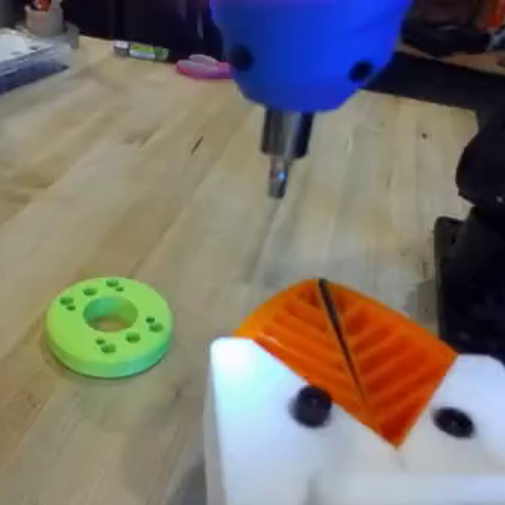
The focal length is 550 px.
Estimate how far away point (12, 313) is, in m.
0.410
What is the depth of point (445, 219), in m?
0.556
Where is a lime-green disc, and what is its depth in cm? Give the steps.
Pixel: (108, 316)
Opposite edges: (46, 327), (172, 327)
Apparent span = 172 - 46 = 126 px
True span: about 8.5 cm
Distance = focal length * true span / apparent span = 550 * 8.5 / 126 = 37.1 cm
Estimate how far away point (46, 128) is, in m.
0.674
